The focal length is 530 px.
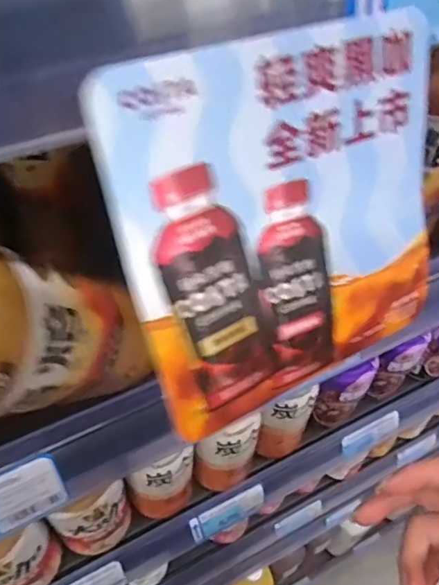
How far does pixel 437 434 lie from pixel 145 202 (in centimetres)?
89.3

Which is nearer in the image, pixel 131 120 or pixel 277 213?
pixel 131 120

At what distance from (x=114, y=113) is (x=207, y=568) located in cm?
108.4

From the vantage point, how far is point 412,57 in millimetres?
122

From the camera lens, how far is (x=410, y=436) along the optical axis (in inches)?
32.76

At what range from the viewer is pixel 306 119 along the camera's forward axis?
0.12 metres

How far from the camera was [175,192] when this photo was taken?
10.6 cm

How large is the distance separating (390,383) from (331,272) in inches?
18.31

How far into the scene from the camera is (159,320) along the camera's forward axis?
0.368 feet

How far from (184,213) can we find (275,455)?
0.48 metres

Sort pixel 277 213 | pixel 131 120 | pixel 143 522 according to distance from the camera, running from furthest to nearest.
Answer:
pixel 143 522
pixel 277 213
pixel 131 120

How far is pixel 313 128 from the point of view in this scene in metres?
0.12

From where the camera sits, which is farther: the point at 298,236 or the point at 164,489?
the point at 164,489

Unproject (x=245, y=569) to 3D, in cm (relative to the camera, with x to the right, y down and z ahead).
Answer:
(5.3, 54.9, 104.7)

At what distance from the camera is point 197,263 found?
114 millimetres

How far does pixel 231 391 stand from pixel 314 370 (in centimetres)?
2.6

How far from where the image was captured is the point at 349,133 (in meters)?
0.12

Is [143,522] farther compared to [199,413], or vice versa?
[143,522]

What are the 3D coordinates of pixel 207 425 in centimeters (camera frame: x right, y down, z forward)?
(-0.3, 3.1, 12.5)

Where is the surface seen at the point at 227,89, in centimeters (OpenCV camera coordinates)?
(0.2, -4.0, 10.4)

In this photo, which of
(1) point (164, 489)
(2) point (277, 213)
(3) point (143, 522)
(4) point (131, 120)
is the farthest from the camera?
(3) point (143, 522)

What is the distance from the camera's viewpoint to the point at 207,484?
0.52m

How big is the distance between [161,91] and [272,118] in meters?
0.03
